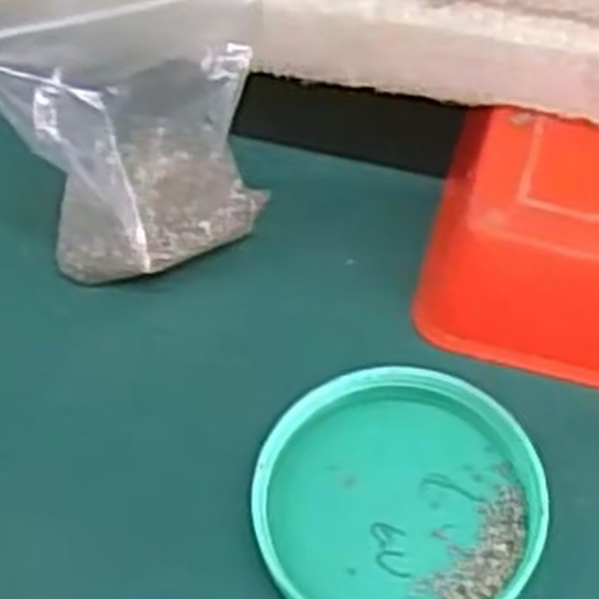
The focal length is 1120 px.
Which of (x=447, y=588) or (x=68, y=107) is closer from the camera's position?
(x=447, y=588)

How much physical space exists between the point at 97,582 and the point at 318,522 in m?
0.054

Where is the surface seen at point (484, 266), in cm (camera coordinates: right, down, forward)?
(4.4, -0.8, 26.8)

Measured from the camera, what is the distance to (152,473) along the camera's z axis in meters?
0.275

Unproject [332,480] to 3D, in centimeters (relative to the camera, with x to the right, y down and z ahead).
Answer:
(0.8, 4.4, 27.1)

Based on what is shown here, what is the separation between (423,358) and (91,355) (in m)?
0.088

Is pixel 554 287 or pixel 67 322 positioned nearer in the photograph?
pixel 554 287

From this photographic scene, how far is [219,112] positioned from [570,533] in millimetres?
134

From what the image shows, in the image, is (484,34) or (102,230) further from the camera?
(102,230)

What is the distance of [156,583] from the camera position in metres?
0.260

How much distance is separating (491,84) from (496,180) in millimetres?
25

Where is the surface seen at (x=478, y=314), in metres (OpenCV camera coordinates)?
(0.044, 0.004, 0.276)

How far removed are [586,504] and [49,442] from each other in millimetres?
134

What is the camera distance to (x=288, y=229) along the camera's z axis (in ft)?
1.026

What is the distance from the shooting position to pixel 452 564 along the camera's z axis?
0.845 ft

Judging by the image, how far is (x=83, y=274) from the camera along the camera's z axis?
11.86 inches

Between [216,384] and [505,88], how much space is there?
104 millimetres

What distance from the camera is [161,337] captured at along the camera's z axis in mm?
298

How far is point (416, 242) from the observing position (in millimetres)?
312

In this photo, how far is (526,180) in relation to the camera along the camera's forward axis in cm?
27.0

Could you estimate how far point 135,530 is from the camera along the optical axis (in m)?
0.267
